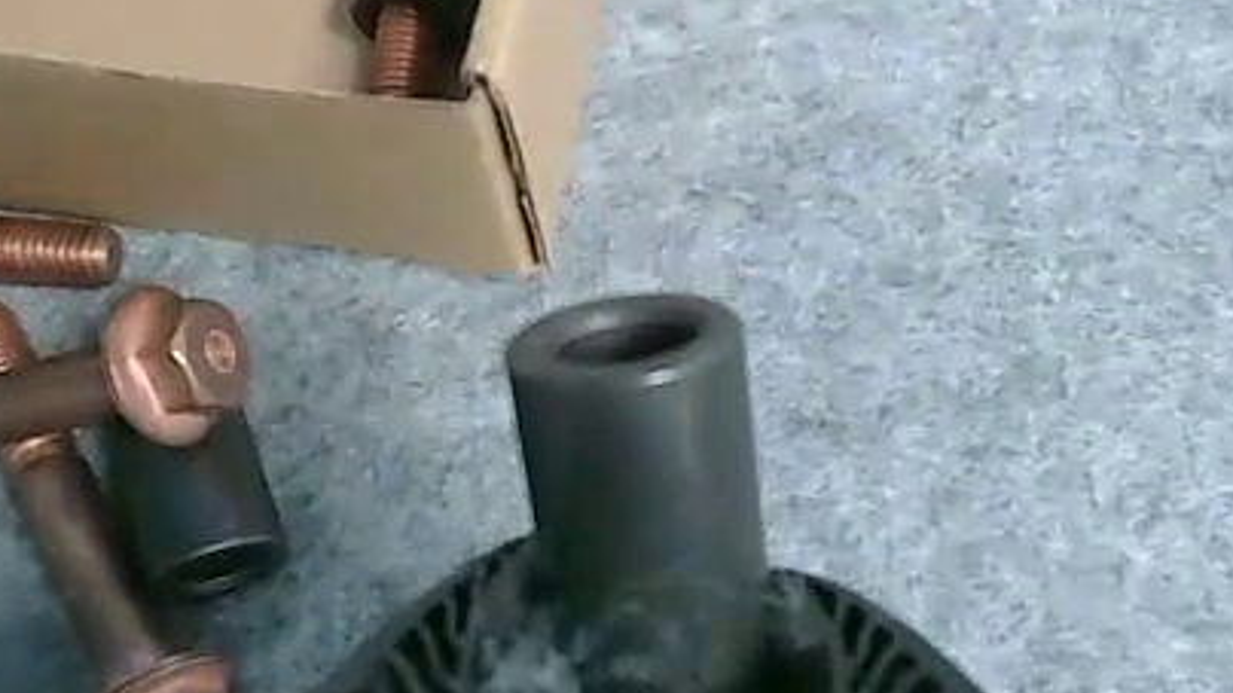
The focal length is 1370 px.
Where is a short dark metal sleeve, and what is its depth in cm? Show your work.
Location: (633, 395)
Opposite edges: (534, 544), (762, 521)
Apparent size = √((762 - 534)² + (544 - 521)²) = 229 px
Real size ≈ 1.8 cm
Depth = focal length × real size / apparent size = 1370 × 1.8 / 229 = 10.8 cm
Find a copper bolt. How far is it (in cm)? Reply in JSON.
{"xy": [166, 370], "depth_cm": 16.7}
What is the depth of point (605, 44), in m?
0.224
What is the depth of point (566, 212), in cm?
21.2
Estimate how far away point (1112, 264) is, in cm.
21.2
